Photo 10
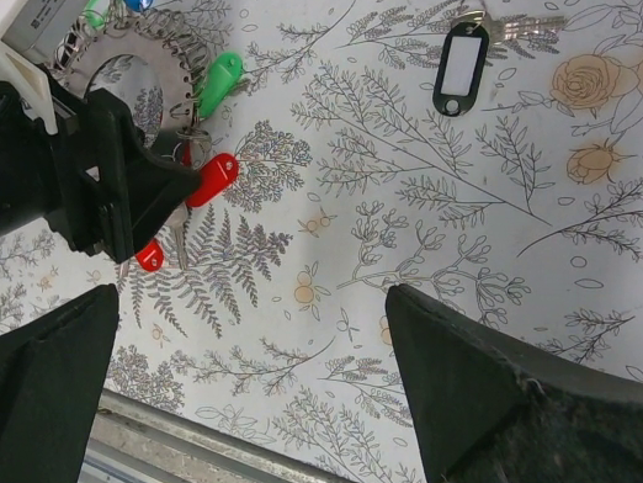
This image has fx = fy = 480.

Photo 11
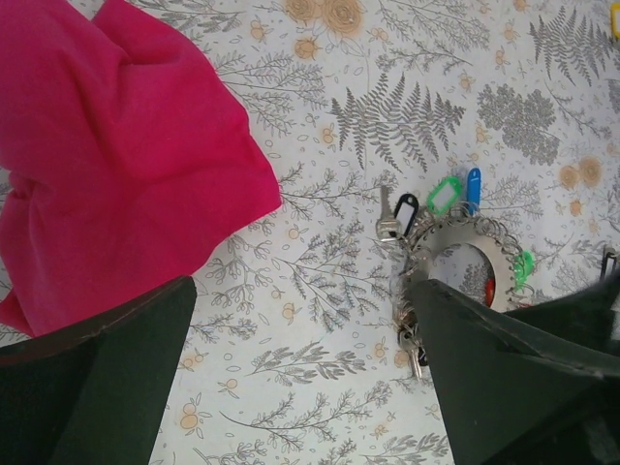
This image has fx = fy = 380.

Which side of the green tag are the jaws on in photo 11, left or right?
Left.

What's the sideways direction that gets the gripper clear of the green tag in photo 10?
Right.

